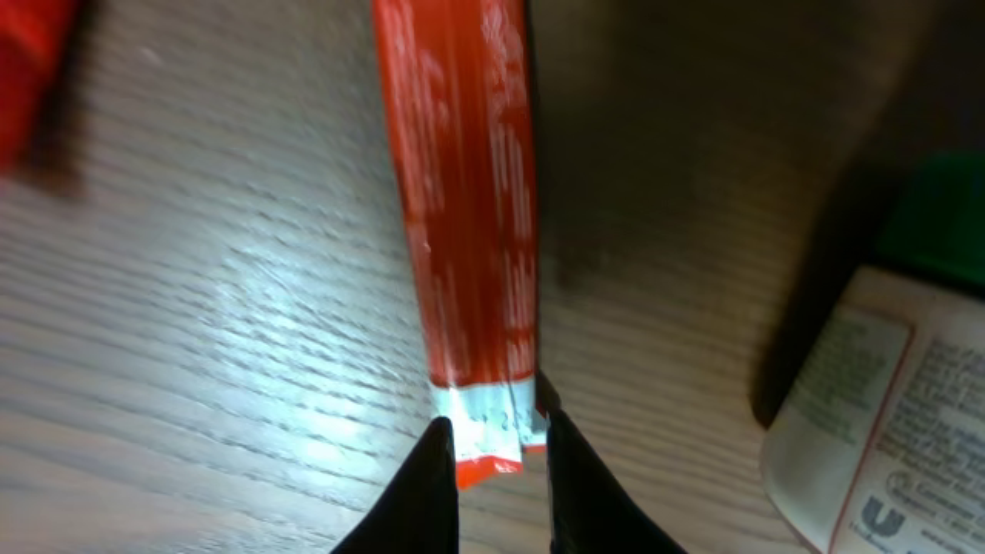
In the direction the fingers point, how far is the slim red stick packet at (450, 40) ahead of the jaws?
1.4 inches

lateral/vertical alignment correction for the slim red stick packet at (450, 40)
0.3 inches to the left, 2.8 inches up

